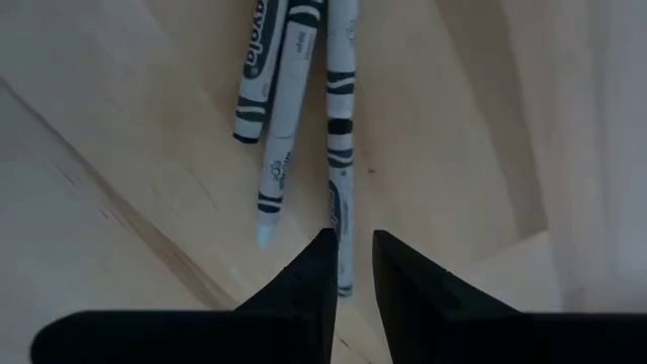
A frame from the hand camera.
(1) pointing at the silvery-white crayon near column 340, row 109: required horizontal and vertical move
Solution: 0.006 meters to the left / 0.042 meters up
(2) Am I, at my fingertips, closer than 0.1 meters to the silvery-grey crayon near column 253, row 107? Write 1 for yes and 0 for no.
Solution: 1
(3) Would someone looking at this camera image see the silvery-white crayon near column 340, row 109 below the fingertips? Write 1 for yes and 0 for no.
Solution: 0
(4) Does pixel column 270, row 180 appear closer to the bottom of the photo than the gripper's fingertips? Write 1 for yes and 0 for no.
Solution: 0
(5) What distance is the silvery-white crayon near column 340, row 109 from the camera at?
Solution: around 0.100 meters
